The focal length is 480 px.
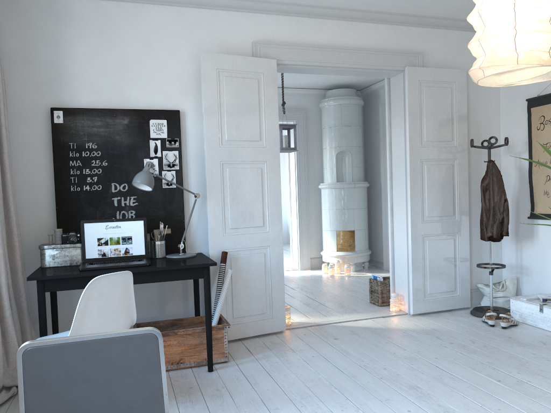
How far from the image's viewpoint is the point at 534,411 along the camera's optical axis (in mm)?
2547

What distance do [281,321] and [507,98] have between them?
124 inches

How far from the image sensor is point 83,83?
365 cm

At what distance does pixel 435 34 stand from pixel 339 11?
106cm

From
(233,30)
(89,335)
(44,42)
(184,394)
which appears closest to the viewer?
(89,335)

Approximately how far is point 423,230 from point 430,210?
20 centimetres

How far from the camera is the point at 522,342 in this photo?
144 inches

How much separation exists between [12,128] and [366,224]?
5046mm

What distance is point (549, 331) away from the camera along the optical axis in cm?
392

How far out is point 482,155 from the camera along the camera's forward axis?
4.82 m

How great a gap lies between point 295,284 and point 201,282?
2.50 meters

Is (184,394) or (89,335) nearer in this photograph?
(89,335)

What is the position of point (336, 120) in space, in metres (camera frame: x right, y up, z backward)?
(0.91, 1.40, -7.07)

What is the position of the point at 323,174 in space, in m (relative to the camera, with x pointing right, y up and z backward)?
(0.74, 0.63, -7.36)

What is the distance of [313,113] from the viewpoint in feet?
24.6

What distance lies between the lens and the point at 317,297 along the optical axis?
5.48 m

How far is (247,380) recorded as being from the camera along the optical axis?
3.13 m

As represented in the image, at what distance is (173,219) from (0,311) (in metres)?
1.38

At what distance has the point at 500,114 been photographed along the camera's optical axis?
192 inches

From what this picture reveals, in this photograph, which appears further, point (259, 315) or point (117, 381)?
point (259, 315)

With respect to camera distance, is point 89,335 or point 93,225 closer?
point 89,335

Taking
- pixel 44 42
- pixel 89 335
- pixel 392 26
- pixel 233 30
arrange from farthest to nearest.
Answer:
pixel 392 26
pixel 233 30
pixel 44 42
pixel 89 335

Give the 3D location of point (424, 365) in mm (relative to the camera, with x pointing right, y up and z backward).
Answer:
(1021, -1031, -3264)
